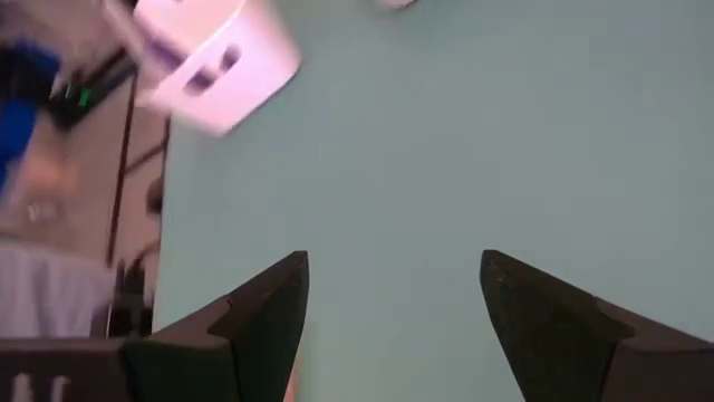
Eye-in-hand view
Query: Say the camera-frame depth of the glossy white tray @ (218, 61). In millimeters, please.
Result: about 294 mm
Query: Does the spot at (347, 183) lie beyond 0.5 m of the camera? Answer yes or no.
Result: no
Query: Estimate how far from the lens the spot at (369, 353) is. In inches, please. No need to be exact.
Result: about 9 in
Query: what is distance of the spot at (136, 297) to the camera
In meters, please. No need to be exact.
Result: about 0.30 m
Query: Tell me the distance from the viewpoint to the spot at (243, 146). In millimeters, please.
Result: about 344 mm
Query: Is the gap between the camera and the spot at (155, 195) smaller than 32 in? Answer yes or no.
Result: yes
